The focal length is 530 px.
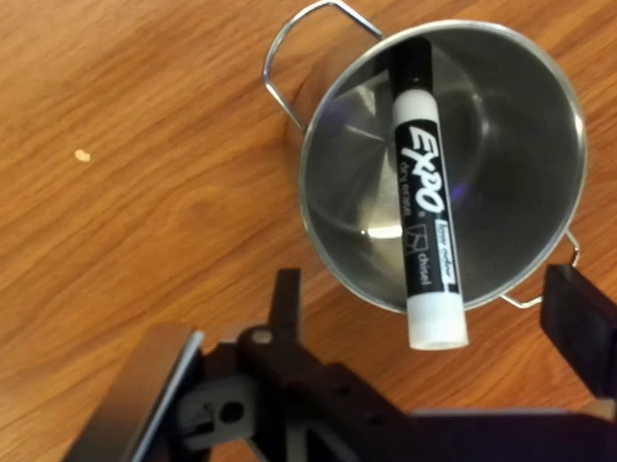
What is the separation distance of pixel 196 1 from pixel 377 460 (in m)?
0.176

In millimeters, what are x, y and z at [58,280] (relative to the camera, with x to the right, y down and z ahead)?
(-104, 21, 228)

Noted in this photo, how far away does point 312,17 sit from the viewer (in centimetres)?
20.5

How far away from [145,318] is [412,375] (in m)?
0.136

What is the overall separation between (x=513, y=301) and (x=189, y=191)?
0.169m

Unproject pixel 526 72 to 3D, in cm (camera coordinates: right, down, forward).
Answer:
(6.8, -5.0, 16.3)

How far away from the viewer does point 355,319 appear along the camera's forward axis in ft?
0.848

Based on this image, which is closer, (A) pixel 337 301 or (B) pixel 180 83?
(B) pixel 180 83

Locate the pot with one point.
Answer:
(543, 134)

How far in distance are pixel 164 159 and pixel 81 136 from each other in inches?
1.22

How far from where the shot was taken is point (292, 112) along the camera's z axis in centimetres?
20.9

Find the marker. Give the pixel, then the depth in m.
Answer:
[426,200], 0.170 m

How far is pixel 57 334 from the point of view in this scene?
237mm

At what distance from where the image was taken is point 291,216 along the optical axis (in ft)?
0.771

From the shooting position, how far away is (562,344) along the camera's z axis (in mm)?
151

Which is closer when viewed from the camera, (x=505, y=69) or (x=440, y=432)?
(x=440, y=432)

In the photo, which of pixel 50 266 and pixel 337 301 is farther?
pixel 337 301

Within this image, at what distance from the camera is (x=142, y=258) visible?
0.231 meters

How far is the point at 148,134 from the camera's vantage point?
0.698ft
